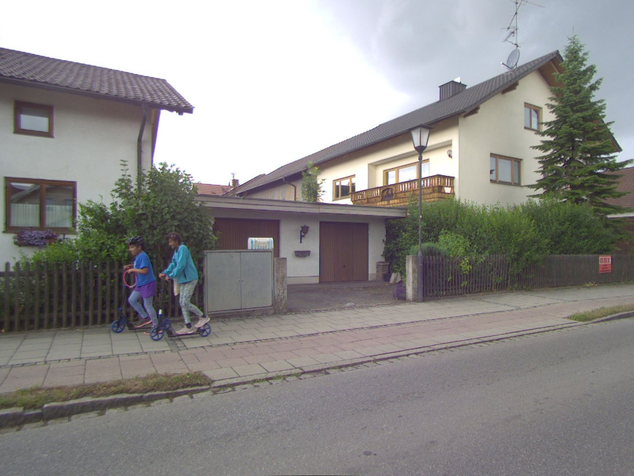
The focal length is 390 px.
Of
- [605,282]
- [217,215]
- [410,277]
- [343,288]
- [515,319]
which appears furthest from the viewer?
[605,282]

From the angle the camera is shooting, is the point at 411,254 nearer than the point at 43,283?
No

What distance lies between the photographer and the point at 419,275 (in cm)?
1031

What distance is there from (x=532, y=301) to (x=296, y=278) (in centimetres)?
773

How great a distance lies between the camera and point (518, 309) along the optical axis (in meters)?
8.66

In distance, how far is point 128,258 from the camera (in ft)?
21.2

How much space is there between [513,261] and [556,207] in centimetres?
476

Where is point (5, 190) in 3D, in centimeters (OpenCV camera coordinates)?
(-743, -108, 929)

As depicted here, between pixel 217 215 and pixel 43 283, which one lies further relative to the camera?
pixel 217 215

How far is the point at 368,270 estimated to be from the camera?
16.1 m

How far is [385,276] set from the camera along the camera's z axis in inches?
618

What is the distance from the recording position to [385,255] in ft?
53.3

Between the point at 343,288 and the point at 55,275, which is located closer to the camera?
the point at 55,275

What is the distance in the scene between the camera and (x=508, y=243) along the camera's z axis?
11.5m

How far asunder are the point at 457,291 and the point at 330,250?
583 centimetres

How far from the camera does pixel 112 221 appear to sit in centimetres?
701

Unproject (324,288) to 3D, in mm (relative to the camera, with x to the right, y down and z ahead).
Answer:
(236, 1527, 12182)

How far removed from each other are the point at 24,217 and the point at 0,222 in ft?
1.57

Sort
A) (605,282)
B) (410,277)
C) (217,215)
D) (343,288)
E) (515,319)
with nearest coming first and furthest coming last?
(515,319), (410,277), (343,288), (217,215), (605,282)

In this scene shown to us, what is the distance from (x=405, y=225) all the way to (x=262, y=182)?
920 inches

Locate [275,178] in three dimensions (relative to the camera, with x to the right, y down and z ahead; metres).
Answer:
(-3.57, -4.93, 33.52)

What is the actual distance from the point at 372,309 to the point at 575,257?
9.42 meters

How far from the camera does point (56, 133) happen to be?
31.7ft
